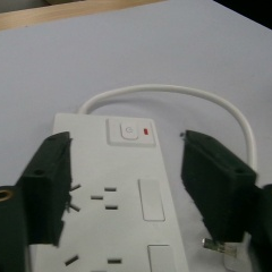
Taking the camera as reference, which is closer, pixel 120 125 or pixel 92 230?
pixel 92 230

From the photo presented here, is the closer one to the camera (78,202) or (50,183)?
(50,183)

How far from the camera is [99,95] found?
9.42 inches

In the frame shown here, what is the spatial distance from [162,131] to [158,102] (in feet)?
0.134

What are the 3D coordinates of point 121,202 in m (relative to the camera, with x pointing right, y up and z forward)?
(-0.009, -0.042, 0.157)

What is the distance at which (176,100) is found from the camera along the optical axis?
0.280 m

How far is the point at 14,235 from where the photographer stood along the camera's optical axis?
2.02 inches

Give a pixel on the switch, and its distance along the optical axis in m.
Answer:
(132, 132), 0.197 m

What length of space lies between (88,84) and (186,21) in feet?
0.845

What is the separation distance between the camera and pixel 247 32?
1.472 feet

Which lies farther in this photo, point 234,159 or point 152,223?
point 152,223

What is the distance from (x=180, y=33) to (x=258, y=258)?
38.0cm

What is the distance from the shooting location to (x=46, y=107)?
0.230m

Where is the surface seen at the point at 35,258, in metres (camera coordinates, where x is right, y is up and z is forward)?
(-0.053, -0.065, 0.124)

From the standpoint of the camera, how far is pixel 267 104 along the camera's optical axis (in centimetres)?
31.1

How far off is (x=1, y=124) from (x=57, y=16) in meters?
0.266

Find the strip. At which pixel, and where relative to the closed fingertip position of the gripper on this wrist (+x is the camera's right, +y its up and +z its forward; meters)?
(128,187), offset (0.001, -0.027, 0.052)

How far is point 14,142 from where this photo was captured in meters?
0.195

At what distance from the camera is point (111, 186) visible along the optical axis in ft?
0.534
